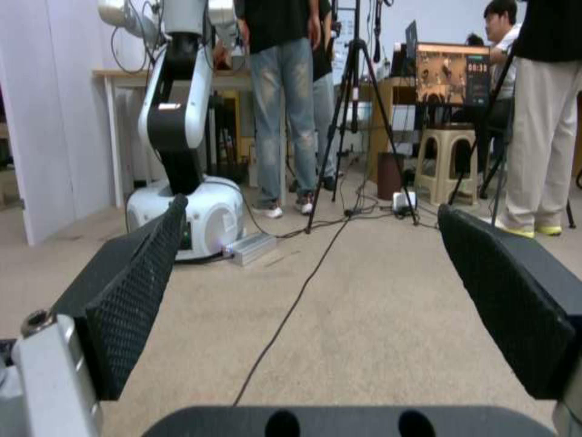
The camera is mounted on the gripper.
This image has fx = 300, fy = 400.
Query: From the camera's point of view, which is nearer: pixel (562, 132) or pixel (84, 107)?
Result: pixel (562, 132)
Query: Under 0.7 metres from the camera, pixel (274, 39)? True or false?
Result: false
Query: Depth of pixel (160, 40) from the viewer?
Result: ~1.33 metres
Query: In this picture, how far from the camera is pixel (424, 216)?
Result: ~1.78 metres
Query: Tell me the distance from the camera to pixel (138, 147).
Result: ~2.30 metres
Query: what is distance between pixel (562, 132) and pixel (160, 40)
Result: ~1.91 metres
